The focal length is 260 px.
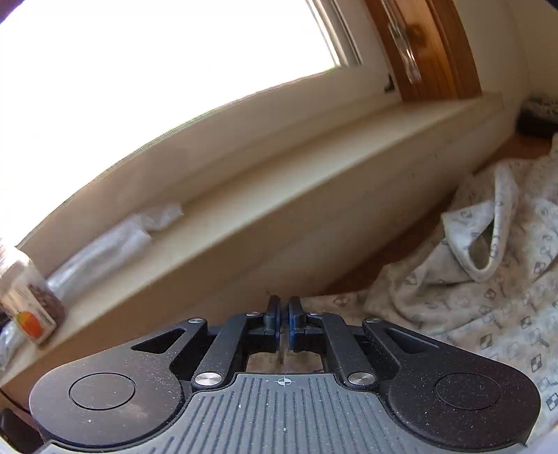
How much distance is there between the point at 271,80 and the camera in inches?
11.15

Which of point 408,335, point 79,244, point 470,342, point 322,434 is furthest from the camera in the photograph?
point 79,244

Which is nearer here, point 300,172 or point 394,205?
point 300,172

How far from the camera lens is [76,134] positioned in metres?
0.203

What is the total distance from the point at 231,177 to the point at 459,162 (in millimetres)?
298

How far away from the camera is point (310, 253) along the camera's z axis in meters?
0.229

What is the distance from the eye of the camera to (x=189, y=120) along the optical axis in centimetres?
26.0

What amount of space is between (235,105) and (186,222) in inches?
5.50

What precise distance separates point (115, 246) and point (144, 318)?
7.8cm

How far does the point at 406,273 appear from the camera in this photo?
0.208m

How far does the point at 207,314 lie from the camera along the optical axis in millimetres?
202

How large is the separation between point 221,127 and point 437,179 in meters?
0.258

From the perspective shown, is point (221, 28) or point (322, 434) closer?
point (322, 434)

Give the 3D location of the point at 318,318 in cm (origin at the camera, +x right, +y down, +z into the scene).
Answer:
(1.4, 3.2, 10.2)

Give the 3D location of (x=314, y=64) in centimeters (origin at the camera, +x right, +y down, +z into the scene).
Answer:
(4.0, -23.4, 29.4)

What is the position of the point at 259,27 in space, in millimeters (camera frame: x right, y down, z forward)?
(-32, -270, 253)

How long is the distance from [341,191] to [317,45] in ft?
0.846

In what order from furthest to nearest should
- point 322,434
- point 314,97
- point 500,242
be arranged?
point 314,97 > point 500,242 > point 322,434

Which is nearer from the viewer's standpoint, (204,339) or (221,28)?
(204,339)

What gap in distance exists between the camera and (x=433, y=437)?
36mm

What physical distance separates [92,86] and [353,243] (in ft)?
1.084

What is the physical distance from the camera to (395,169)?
191 mm

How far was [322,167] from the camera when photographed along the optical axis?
0.630ft
